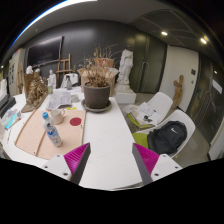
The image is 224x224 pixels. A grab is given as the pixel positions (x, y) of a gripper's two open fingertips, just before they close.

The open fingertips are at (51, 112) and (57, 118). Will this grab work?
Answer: No

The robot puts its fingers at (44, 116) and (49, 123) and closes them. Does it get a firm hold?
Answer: Yes

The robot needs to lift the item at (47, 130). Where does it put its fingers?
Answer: [[40, 124], [53, 115]]

